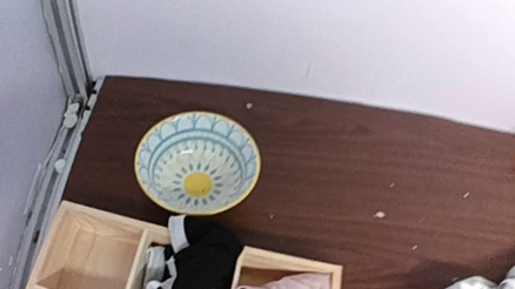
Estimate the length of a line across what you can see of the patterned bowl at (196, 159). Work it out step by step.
Real size ≈ 12.4 cm
Edges: (134, 163), (260, 163)
Size in pixels = 260 - 134 = 126 px
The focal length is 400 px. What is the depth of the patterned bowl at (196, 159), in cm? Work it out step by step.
Depth = focal length · real size / size in pixels = 400 · 12.4 / 126 = 39.4 cm
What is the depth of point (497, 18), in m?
0.424
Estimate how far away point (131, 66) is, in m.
0.489
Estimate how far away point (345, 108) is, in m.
0.530
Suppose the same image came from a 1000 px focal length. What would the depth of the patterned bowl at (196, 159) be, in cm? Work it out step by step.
Depth = focal length · real size / size in pixels = 1000 · 12.4 / 126 = 98.4 cm
